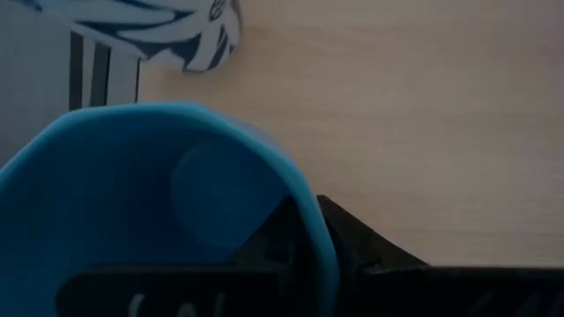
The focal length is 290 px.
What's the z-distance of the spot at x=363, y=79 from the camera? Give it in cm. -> 15.8 cm from the camera.
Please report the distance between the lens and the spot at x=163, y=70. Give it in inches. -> I'd say 6.9 in.
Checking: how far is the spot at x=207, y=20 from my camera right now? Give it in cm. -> Roughly 13.1 cm.
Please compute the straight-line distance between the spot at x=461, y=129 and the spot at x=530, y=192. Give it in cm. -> Estimated: 4.6 cm.
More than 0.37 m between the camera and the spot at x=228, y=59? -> no
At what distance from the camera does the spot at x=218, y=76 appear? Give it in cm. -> I'd say 16.9 cm.
